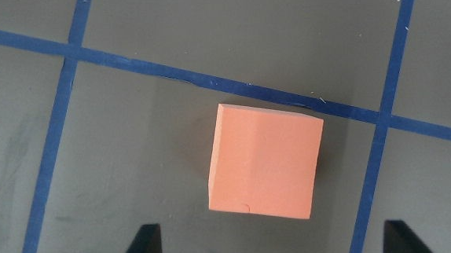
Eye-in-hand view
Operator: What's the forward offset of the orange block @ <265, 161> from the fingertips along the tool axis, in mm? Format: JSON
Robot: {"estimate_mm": 53}
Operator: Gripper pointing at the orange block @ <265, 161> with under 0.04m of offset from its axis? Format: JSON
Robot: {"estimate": true}
